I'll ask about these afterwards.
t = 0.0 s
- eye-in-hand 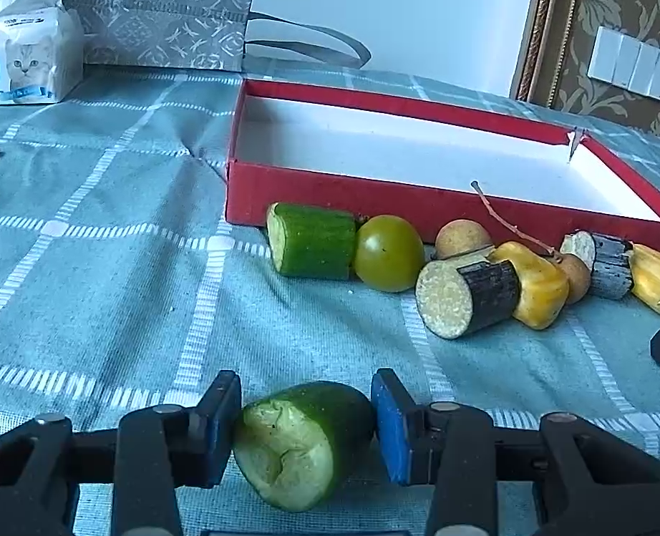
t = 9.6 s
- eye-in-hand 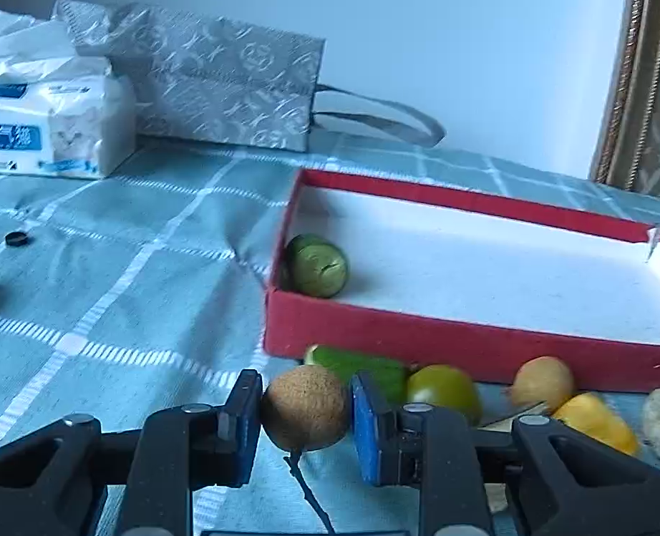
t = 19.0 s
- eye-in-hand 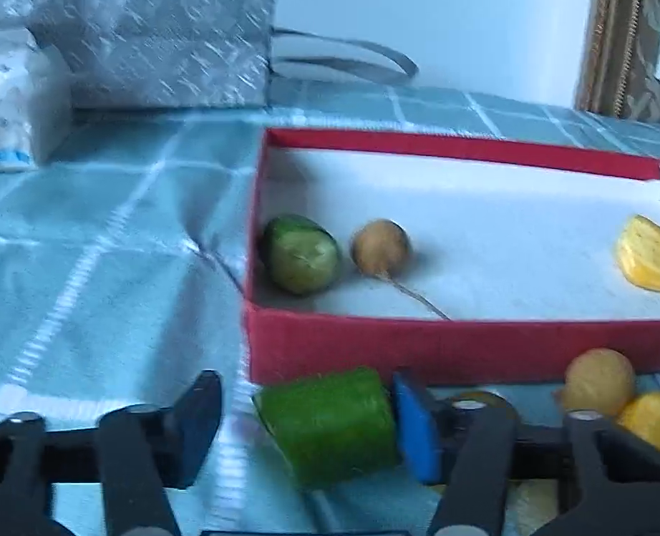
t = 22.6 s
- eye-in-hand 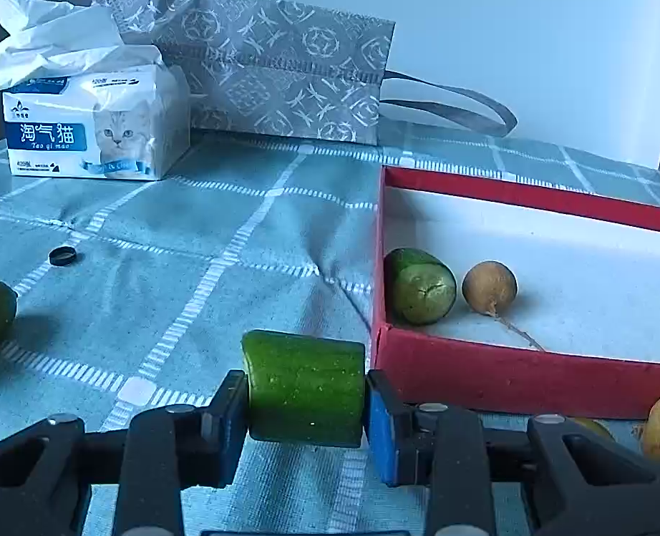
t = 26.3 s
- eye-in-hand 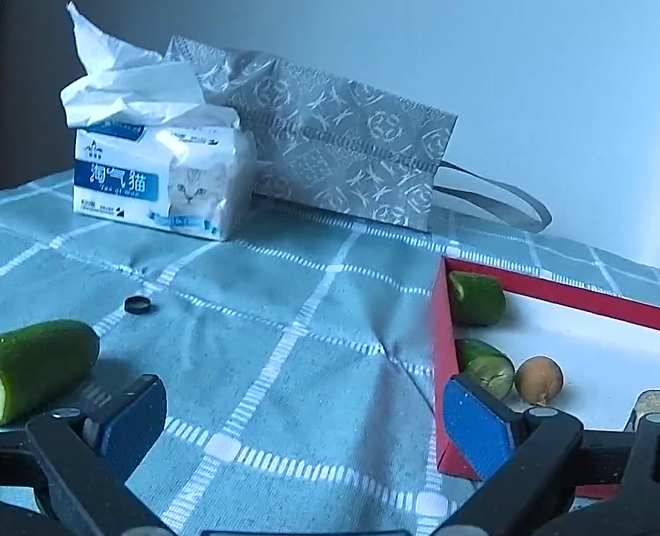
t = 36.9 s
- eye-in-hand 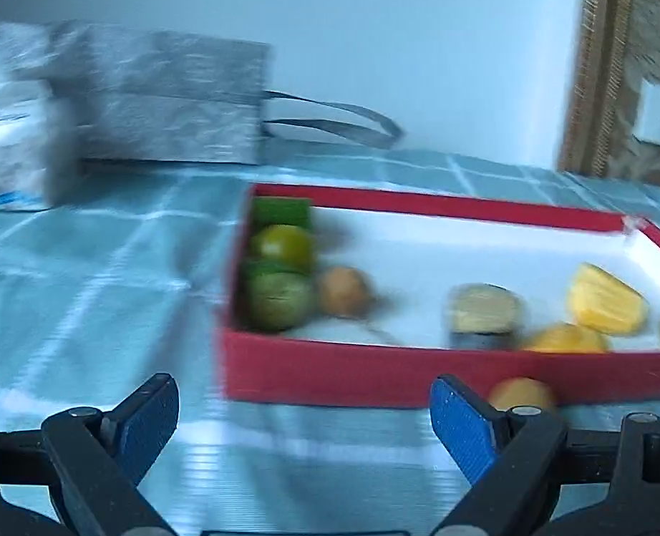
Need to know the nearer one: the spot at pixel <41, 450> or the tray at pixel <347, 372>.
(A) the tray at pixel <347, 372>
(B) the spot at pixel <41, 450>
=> B
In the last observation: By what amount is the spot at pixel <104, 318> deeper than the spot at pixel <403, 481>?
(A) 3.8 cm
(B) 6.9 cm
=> B
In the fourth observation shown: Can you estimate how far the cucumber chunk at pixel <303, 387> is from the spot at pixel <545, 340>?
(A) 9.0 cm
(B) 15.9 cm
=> B
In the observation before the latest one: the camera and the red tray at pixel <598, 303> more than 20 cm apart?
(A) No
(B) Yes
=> B
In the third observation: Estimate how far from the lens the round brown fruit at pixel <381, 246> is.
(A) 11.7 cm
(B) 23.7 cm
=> B
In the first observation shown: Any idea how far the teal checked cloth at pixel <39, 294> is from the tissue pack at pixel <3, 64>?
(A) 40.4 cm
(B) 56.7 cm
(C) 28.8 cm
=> C
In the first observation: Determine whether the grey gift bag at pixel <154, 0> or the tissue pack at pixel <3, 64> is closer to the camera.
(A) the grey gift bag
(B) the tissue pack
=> B
